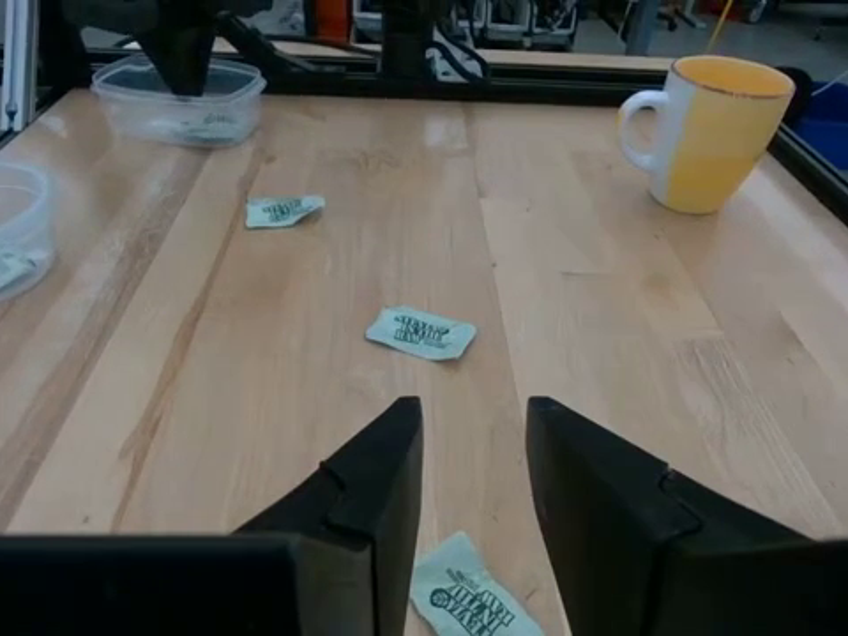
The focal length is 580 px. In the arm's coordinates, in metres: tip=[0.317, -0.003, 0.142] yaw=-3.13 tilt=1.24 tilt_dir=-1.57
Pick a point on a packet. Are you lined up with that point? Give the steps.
Packet: at (470, 608)
Spot straight below the gripper: below the image
Offset right in the image ≈ 0.014 m
Offset up in the image ≈ 0.032 m
Image right, in the arm's axes = (cos(yaw), sin(yaw)) = (cos(-3.13), sin(-3.13)) = (-1.000, -0.012)
Image up, in the arm's axes = (-sin(yaw), cos(yaw)) = (0.012, -1.000)
Move = offset right * image right + offset up * image up = 0.014 * (-1.000, -0.012) + 0.032 * (0.012, -1.000) = (-0.014, -0.032) m
New position = tip + move = (0.317, -0.003) + (-0.014, -0.032) = (0.303, -0.035) m
Length of the move = sqrt((-0.014)^2 + (-0.032)^2) = 0.035 m
Lined up (within 0.02 m)? 0.035 >= 0.02, so no
